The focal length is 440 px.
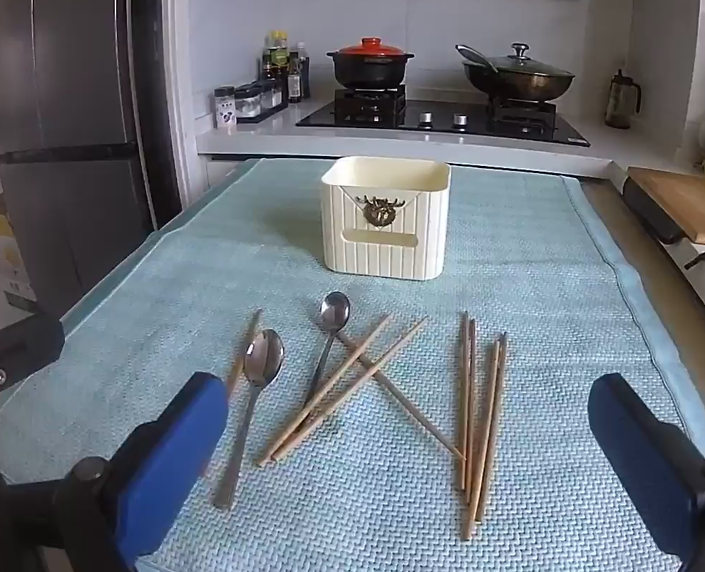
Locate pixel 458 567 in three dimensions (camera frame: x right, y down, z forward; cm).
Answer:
(6.7, 20.0, 25.4)

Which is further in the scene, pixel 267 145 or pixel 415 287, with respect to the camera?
pixel 267 145

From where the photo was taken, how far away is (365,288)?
56.0 cm

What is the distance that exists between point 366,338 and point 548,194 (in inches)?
22.22

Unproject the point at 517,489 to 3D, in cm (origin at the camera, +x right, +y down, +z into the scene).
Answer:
(12.7, 16.7, 30.9)

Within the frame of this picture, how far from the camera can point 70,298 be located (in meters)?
1.477

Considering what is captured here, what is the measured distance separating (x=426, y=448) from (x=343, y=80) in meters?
1.079

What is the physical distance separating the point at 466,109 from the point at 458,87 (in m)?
0.190

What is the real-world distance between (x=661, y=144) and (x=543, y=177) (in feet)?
1.539

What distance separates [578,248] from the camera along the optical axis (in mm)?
633

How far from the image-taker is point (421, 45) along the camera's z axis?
1.314 meters

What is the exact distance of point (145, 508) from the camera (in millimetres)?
76

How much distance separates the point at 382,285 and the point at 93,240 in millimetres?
1149

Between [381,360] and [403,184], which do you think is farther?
[403,184]

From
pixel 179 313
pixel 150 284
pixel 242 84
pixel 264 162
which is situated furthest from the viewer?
pixel 242 84

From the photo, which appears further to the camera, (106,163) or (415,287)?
(106,163)

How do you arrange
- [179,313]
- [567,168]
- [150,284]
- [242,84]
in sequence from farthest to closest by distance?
[242,84], [567,168], [150,284], [179,313]

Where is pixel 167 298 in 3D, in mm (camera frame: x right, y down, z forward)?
(-250, 20, 555)

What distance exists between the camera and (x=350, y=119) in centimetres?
111.9

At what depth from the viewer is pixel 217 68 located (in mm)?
1080

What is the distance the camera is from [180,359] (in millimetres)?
456

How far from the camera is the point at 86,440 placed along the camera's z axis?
0.349 metres

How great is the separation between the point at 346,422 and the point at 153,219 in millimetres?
1003
